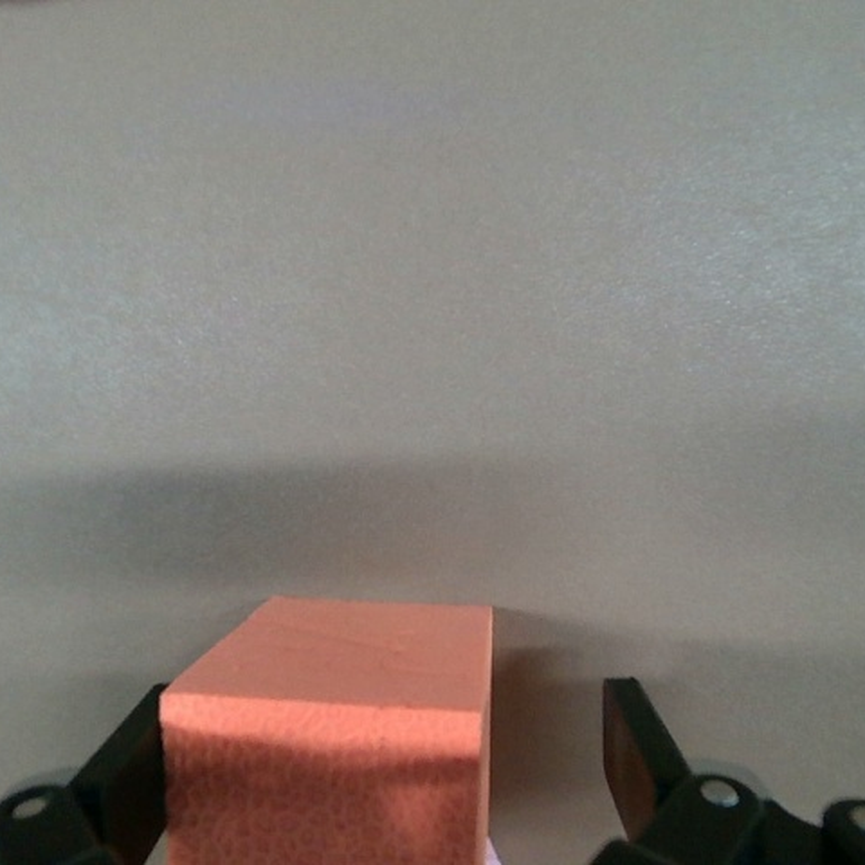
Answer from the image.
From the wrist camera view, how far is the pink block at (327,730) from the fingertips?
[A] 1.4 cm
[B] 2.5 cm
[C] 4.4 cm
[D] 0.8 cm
[C] 4.4 cm
